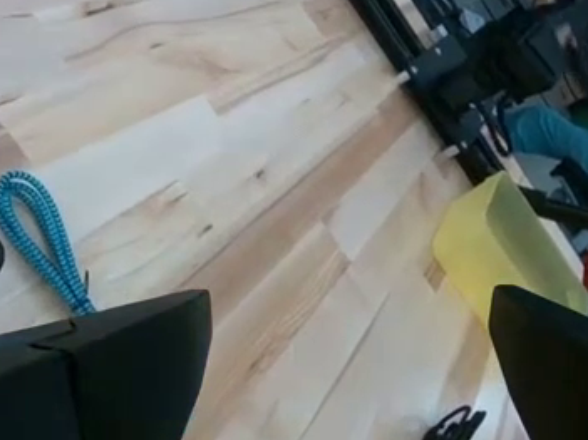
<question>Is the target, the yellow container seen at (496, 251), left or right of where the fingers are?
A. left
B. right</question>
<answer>B. right</answer>
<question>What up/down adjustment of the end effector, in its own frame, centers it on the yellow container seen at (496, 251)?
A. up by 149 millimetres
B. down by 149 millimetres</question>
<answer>B. down by 149 millimetres</answer>
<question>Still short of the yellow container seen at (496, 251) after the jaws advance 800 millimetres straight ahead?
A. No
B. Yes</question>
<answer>A. No</answer>
